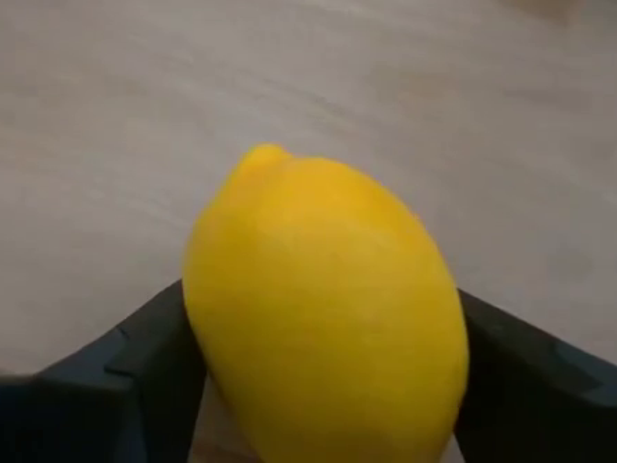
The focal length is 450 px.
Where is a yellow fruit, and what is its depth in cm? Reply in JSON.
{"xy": [323, 304], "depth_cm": 7.1}
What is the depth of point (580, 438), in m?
0.057
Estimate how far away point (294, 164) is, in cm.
8.6
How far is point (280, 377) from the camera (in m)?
0.072
